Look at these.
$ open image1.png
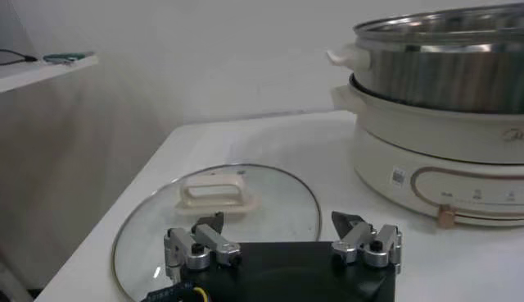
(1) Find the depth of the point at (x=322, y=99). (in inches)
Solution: 27.4 in
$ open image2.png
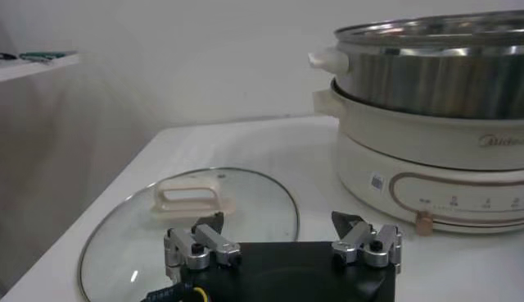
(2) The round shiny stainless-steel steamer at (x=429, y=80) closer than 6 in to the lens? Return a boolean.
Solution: False
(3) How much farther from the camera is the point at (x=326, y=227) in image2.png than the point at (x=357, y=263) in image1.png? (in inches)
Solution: 7.7 in
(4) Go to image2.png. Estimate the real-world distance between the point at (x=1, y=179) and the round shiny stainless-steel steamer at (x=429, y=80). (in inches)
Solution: 44.7 in
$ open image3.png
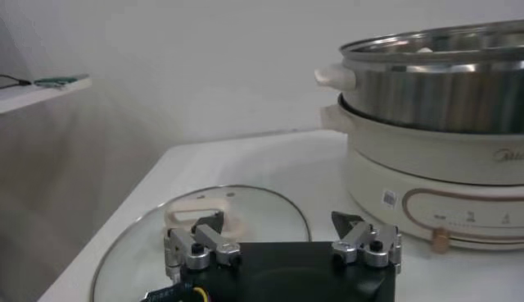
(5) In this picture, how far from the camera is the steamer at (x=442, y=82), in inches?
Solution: 9.4 in
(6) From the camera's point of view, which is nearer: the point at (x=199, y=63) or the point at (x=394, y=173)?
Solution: The point at (x=394, y=173)
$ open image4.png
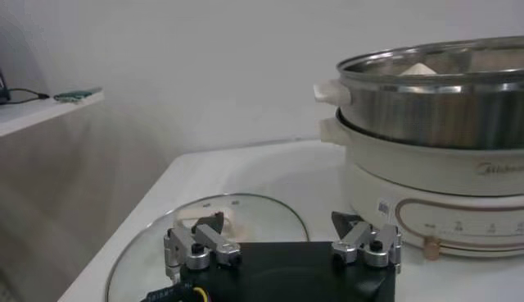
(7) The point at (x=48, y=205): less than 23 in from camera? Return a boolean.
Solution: False
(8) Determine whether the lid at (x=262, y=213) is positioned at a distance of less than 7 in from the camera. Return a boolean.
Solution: False
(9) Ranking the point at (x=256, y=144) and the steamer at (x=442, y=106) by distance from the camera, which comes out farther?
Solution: The point at (x=256, y=144)
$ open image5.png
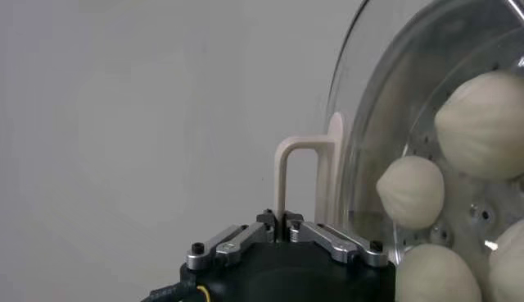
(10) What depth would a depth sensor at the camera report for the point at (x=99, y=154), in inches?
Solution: 20.8 in
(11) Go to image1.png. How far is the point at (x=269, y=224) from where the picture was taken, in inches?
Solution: 14.3 in
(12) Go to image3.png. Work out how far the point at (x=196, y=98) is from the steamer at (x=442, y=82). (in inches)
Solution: 22.3 in
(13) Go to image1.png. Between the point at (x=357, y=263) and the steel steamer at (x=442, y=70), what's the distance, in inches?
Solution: 8.4 in
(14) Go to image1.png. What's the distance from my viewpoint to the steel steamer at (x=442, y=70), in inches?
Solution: 10.1 in
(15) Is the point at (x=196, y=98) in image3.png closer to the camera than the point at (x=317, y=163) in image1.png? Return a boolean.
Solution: False
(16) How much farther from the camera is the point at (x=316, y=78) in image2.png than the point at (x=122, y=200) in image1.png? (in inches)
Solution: 7.9 in
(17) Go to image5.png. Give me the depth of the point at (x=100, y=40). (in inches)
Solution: 19.7 in
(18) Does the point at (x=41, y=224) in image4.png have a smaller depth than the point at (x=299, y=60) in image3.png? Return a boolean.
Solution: False
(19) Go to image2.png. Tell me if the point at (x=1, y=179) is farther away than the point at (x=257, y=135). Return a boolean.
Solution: True
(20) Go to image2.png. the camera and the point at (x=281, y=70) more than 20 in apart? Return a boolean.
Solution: True
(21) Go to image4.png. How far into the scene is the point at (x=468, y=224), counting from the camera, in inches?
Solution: 11.3 in
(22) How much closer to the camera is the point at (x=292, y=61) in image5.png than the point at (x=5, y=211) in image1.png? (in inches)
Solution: 17.3 in
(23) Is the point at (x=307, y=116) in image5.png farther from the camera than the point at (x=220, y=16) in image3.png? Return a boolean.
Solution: False
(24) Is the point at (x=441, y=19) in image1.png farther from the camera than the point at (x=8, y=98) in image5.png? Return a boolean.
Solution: False
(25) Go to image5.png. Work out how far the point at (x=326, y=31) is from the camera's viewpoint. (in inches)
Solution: 19.0 in
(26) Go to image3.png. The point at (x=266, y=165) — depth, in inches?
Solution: 22.0 in
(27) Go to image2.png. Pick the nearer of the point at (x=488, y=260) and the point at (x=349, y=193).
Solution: The point at (x=488, y=260)
